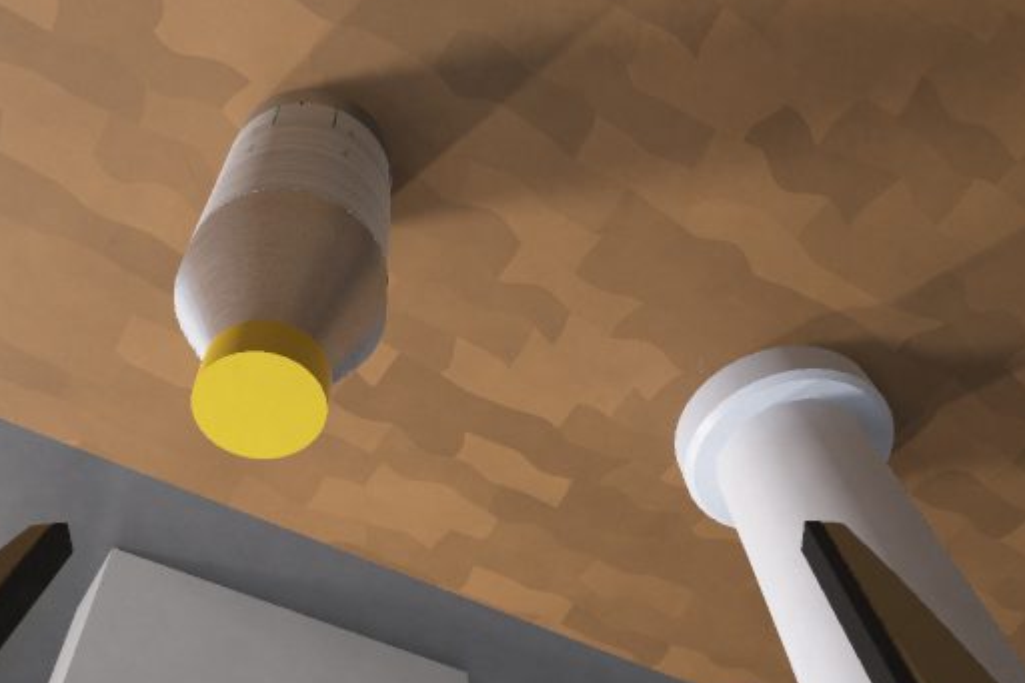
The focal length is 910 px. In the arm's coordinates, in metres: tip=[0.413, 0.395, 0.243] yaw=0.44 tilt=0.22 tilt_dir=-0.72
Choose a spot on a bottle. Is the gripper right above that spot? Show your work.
Bottle: at (287, 271)
Where the gripper would land: (414, 62)
Gap right in the picture ≈ -0.033 m
Gap up in the picture ≈ -0.016 m
Picture right, in the arm's axes = (cos(yaw), sin(yaw)) = (cos(0.44), sin(0.44)) = (0.905, 0.426)
Picture up, in the arm's axes = (-sin(yaw), cos(yaw)) = (-0.426, 0.905)
Move = gap right × picture right + gap up × picture up = -0.033 × (0.905, 0.426) + (-0.016) × (-0.426, 0.905) = (-0.023, -0.029) m
Target = tip + move = (0.413, 0.395) + (-0.023, -0.029) = (0.390, 0.366) m
Length of the move = √((-0.023)² + (-0.029)²) = 0.037 m
Lined up (within 0.02 m)? 0.037 ≥ 0.02, so no
